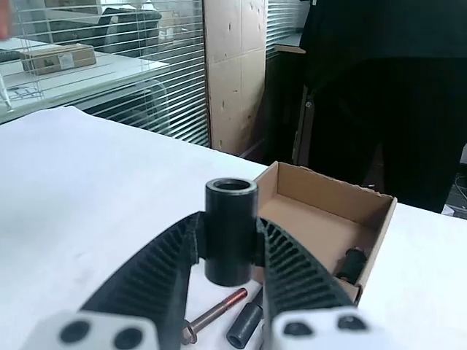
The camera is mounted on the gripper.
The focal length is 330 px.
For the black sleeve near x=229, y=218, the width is 1.9 centimetres.
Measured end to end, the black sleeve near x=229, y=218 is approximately 4.3 centimetres.
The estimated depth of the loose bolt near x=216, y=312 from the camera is 29.2 centimetres.
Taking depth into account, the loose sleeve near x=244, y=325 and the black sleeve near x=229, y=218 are 18.9 centimetres apart.
